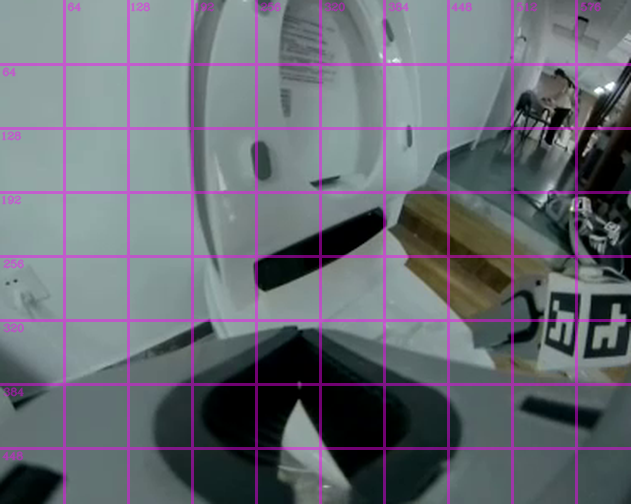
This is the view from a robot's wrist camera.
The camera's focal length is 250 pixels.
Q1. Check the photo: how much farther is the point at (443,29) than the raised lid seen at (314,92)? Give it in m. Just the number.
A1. 0.262

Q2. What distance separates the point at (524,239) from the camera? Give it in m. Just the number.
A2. 1.085

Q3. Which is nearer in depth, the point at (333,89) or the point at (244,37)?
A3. point at (244,37)

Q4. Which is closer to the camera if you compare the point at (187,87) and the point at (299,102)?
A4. point at (187,87)

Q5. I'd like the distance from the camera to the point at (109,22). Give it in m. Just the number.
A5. 0.161

